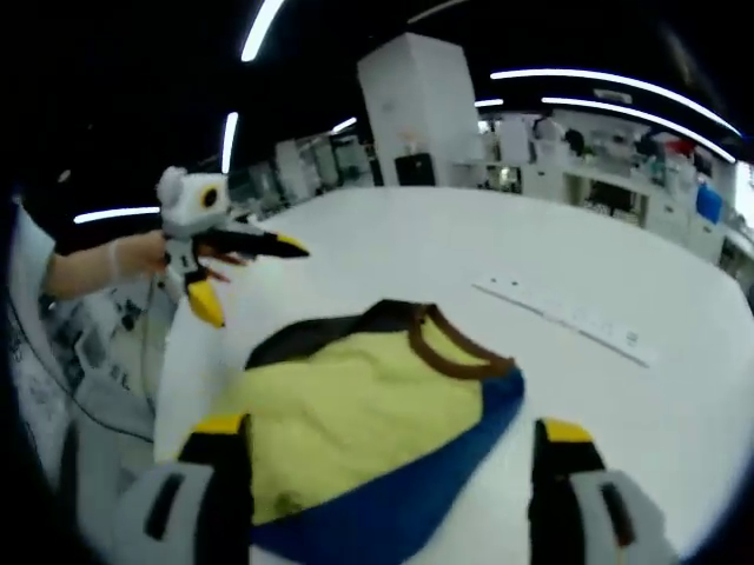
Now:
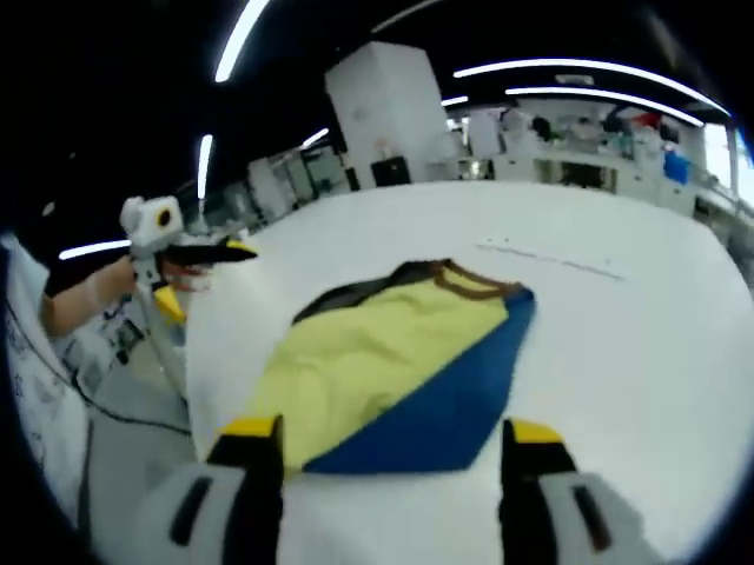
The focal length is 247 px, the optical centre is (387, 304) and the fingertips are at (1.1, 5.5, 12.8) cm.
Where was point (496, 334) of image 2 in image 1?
[460, 442]
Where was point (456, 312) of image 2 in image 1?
[423, 391]
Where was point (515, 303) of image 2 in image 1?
[498, 394]
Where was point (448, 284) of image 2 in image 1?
[422, 345]
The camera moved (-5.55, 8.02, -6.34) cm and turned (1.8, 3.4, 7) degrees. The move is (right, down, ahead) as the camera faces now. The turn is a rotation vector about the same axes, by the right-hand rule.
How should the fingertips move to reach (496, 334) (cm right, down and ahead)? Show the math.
Same point in image 1: (460, 442)
Lens distortion: too large to triangulate
Depth ~ 21.6 cm
Right of the camera ~ 10.2 cm
Down from the camera ~ 2.9 cm
From the fingertips = (right, down, depth) - fingertips = (10.2, 2.9, 21.6) - (1.1, 5.5, 12.8) = (9.1, -2.6, 8.8) cm
If I closed now, would that point be between the fingertips? no
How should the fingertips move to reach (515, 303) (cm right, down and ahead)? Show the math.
Same point in image 1: (498, 394)
Lens distortion: too large to triangulate
Depth ~ 26.6 cm
Right of the camera ~ 15.1 cm
Down from the camera ~ -0.2 cm
From the fingertips = (right, down, depth) - fingertips = (15.1, -0.2, 26.6) - (1.1, 5.5, 12.8) = (14.0, -5.7, 13.8) cm
If I closed now, would that point be between the fingertips? no
